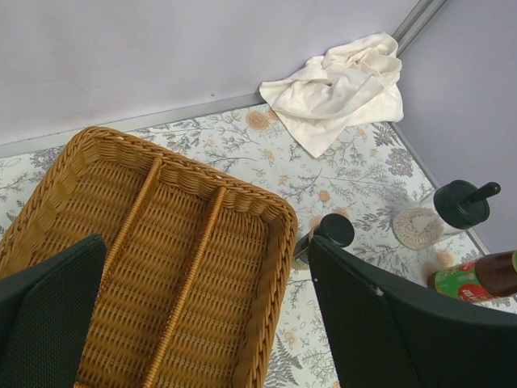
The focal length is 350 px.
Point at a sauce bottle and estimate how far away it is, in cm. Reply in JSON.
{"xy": [494, 276], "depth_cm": 40.8}
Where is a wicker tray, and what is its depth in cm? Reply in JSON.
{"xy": [199, 322], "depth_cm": 40.6}
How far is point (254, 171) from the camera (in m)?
0.528
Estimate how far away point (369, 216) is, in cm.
53.8
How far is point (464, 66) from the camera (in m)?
0.572
